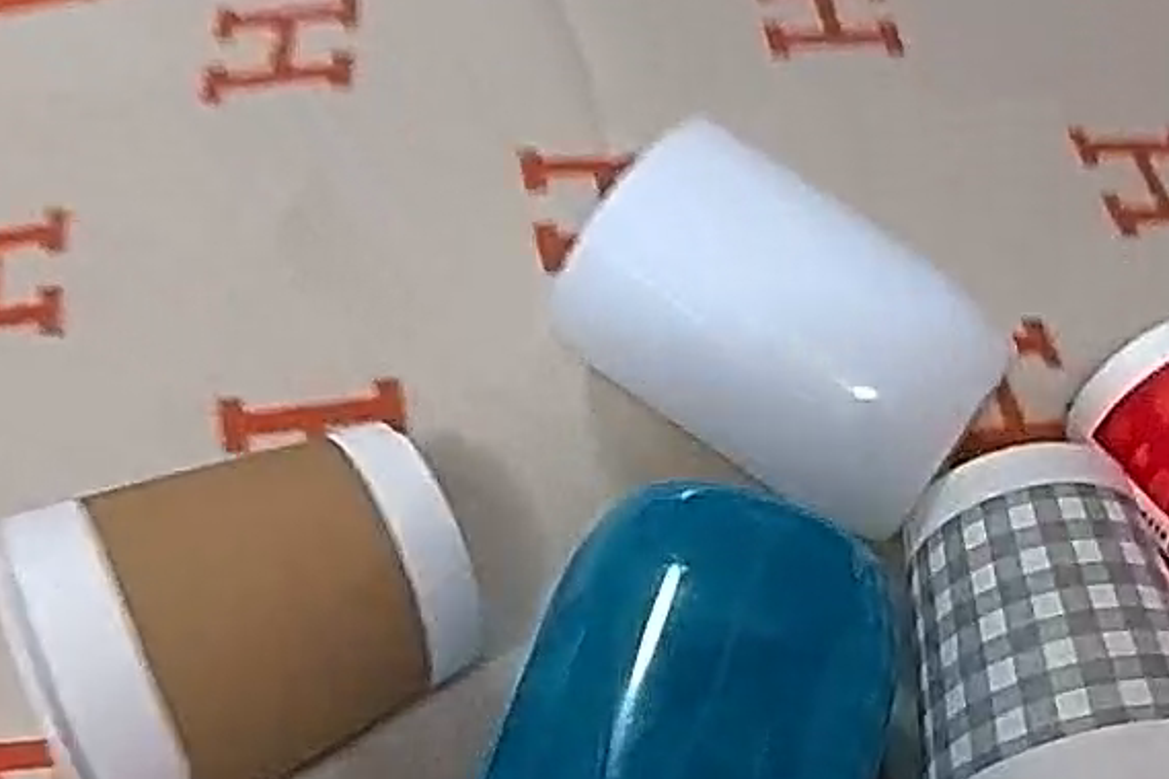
Q: Held up as a printed transparency and seen from its printed side, which side of the grey-checked paper cup located at [1075, 701] would the smooth white plastic cup located at [767, 321] be on, left or right?
A: left
Q: If a text caption were centered exactly between the smooth white plastic cup located at [767, 321] and the brown-sleeved paper cup located at [231, 640], on which side of the caption would the brown-sleeved paper cup located at [231, 640] be: right or left?
A: left
Q: Starting above the brown-sleeved paper cup located at [231, 640], does the gripper need to move right in the image to reach the grey-checked paper cup located at [1075, 701]?
A: yes
Q: Scanning the photo bottom row first and moving up, which gets encountered later, the brown-sleeved paper cup located at [231, 640] or the smooth white plastic cup located at [767, 321]?
A: the smooth white plastic cup
Q: Were the photo printed and hung upside down on a wall, which of the smooth white plastic cup located at [767, 321] or the grey-checked paper cup located at [1075, 701] would be seen nearer the floor?
A: the smooth white plastic cup
